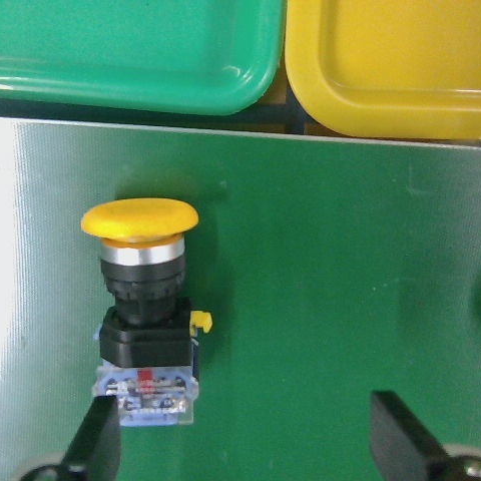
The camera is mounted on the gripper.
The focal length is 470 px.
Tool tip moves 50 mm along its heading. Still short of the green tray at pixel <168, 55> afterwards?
yes
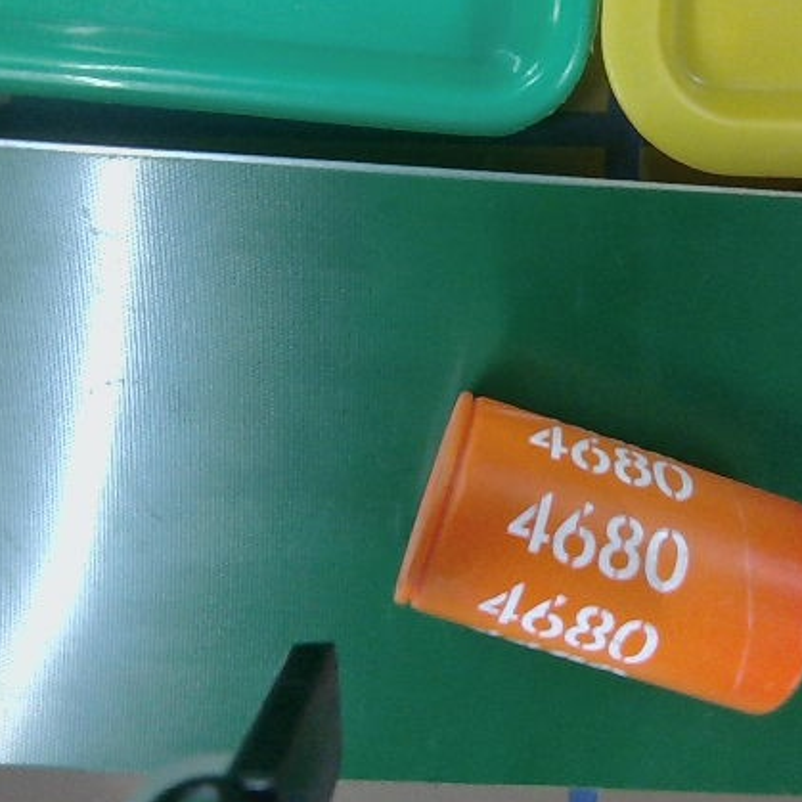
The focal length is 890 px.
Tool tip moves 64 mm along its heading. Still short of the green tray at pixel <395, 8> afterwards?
yes
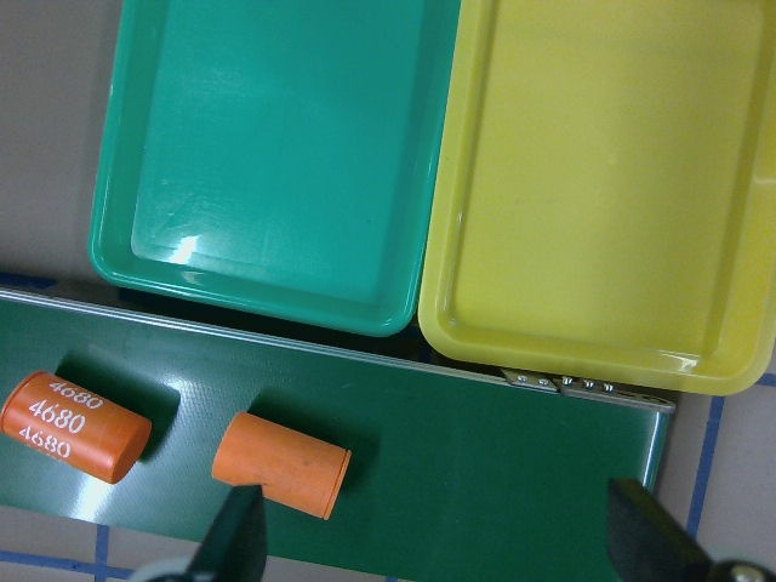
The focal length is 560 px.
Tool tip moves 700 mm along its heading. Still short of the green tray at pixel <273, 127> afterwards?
no
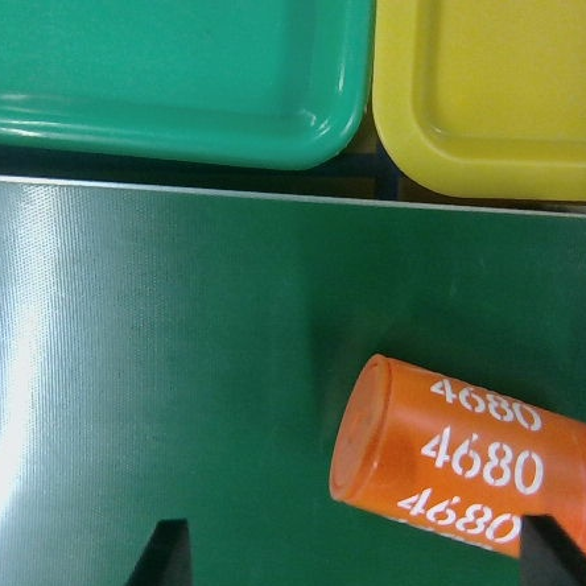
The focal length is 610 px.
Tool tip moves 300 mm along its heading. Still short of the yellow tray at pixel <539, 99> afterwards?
no
